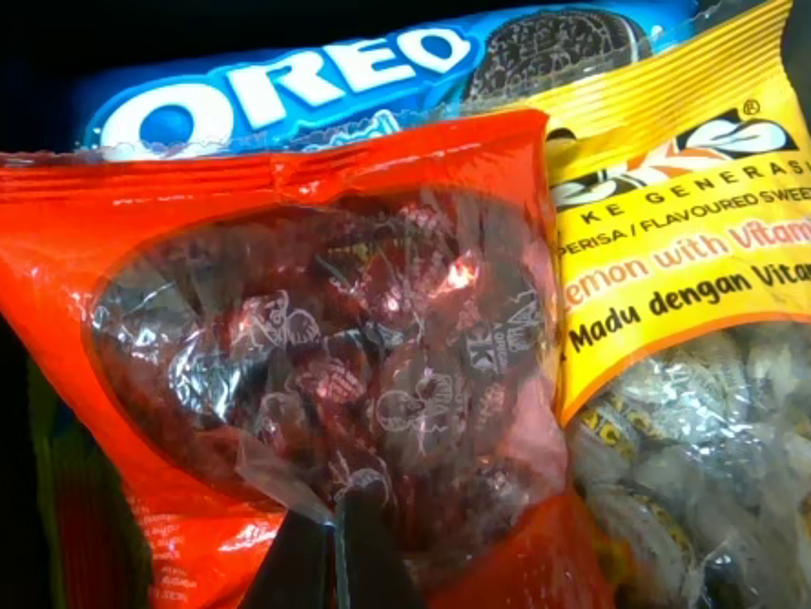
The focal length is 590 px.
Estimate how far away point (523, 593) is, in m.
0.090
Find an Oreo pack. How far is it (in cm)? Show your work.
Position in the image: (310, 99)
Opposite edges: (76, 130), (685, 37)
Apparent size = √((685 - 76)² + (130 - 37)²) = 616 px
Physical size ≈ 13.4 cm
Distance = focal length · physical size / apparent size = 590 · 13.4 / 616 = 12.8 cm
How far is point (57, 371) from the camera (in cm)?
9.1
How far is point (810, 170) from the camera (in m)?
0.122
